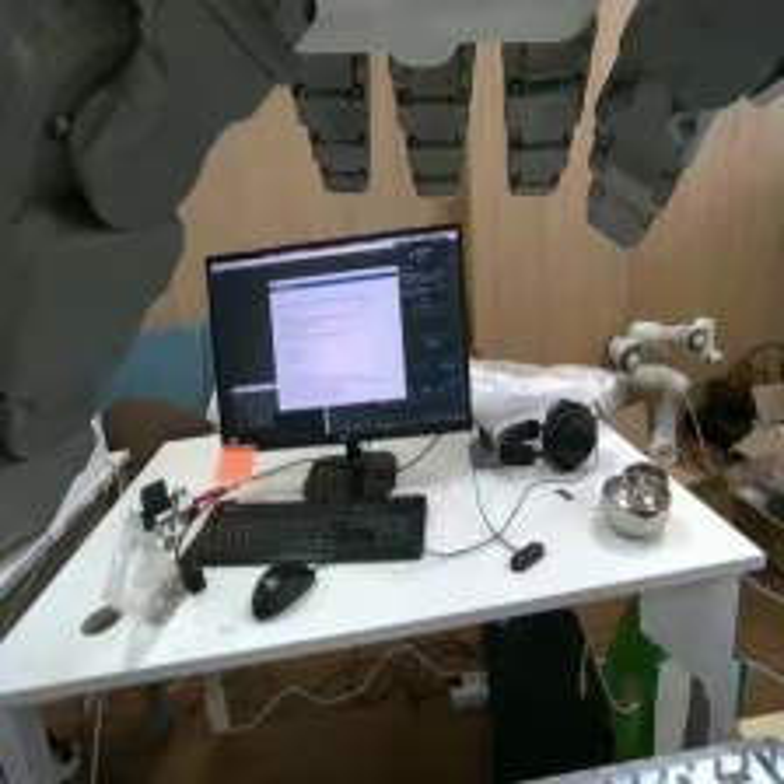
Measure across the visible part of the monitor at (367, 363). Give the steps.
Actual size: about 52.8 cm
Opposite edges: (218, 375), (466, 356)
Apparent size = sqrt((466 - 218)^2 + (375 - 356)^2) = 249 px
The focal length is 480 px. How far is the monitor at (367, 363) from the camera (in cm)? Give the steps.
Depth = focal length * actual size / apparent size = 480 * 52.8 / 249 = 101.8 cm
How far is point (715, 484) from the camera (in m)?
1.85
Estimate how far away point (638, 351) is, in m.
2.46
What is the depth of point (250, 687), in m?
1.61
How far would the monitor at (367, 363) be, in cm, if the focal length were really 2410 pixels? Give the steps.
Depth = focal length * actual size / apparent size = 2410 * 52.8 / 249 = 511.0 cm
